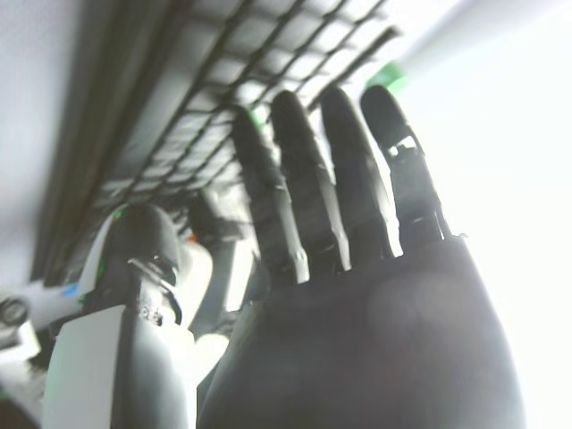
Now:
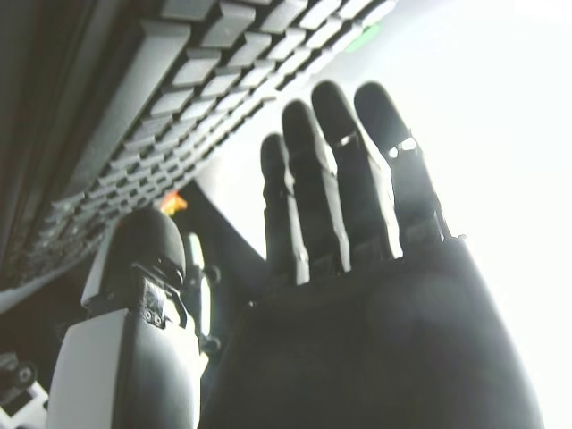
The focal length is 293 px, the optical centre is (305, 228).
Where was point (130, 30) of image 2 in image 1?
[168, 25]
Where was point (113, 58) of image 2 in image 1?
[156, 49]
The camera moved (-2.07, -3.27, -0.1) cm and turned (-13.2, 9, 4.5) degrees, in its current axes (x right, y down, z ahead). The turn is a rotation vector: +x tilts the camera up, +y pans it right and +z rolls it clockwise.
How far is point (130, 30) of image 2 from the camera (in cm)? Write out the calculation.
Match in image 1: (168, 25)
Lens distortion: small
With the camera's turn undone = (168, 25) rotated by (13.2, -9, -4.5) degrees = (38, -112)
Disparity in y = -112 - 30 = -142 px
Pixels from centre = -112 - 228 = -340 px
Depth = (focal length * move down - pixels from centre * move ahead) / disparity = (293 * (-3.27) - (-340) * (-0.1)) / (-142) = (-958.11 - 34) / (-142) = -992.11 / (-142) = 7.0 cm
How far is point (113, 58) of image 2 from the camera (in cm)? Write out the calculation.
Match in image 1: (156, 49)
Lens distortion: small
With the camera's turn undone = (156, 49) rotated by (13.2, -9, -4.5) degrees = (29, -73)
Disparity in y = -73 - 58 = -131 px
Pixels from centre = -73 - 228 = -301 px
Depth = (focal length * move down - pixels from centre * move ahead) / disparity = (293 * (-3.27) - (-301) * (-0.1)) / (-131) = (-958.11 - 30.1) / (-131) = -988.21 / (-131) = 7.5 cm
